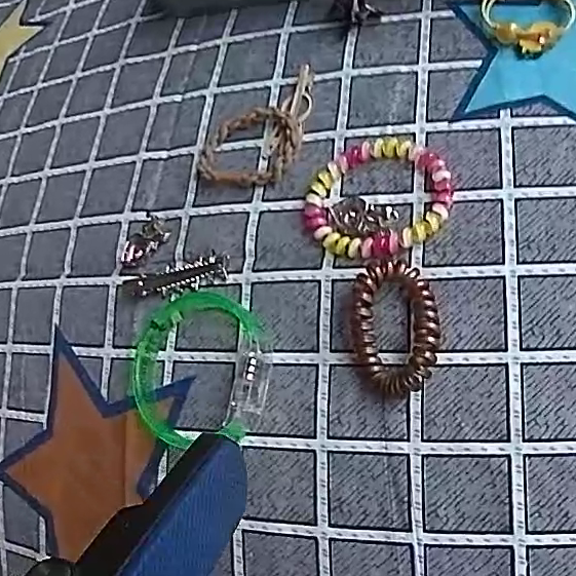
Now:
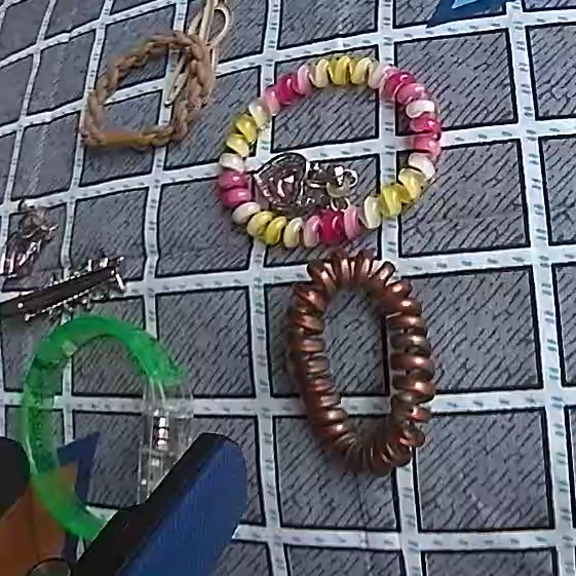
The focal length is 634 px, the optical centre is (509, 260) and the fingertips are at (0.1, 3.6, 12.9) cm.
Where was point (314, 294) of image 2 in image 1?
[366, 286]
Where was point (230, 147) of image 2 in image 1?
[313, 190]
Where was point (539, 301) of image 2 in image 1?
[508, 298]
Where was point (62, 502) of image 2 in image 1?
[158, 424]
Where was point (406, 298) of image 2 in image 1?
[425, 290]
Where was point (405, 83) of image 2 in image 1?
[432, 159]
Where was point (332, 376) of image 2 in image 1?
[374, 338]
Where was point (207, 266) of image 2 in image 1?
[292, 265]
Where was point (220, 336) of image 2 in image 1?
[297, 311]
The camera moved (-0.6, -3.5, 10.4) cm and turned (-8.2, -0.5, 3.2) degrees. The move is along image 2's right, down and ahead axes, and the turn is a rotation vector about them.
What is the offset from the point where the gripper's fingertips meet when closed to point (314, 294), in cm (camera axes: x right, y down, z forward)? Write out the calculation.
Same point in image 1: (366, 286)
Lens distortion: small
With the camera's turn undone = (366, 286) rotated by (8.2, 0.5, -3.2) degrees = (370, 203)
Shift in y = 203 − 294 = -91 px
Pixels from centre = 203 − 260 = -57 px
Depth = (focal length × move down − pixels from centre × move ahead) / shift = (634 × (-3.5) − (-57) × 10.4) / (-91) = (-2219 − (-592.8)) / (-91) = -1626.2 / (-91) = 17.9 cm
Right of the camera ≈ -5.7 cm
Down from the camera ≈ 1.0 cm
Offset = (right, down, depth) − fingertips = (-5.7, 1.0, 17.9) − (0.1, 3.6, 12.9) = (-5.8, -2.6, 5.0) cm
Would the fingertips close on that exact spot? no
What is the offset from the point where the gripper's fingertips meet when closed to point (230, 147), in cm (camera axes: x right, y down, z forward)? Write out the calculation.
Same point in image 1: (313, 190)
Lens distortion: too large to triangulate
Estimated depth ≈ 18.8 cm
Right of the camera ≈ -9.0 cm
Down from the camera ≈ -3.7 cm
Offset = (right, down, depth) − fingertips = (-9.0, -3.7, 18.8) − (0.1, 3.6, 12.9) = (-9.1, -7.3, 5.9) cm
Would the fingertips close on that exact spot? no
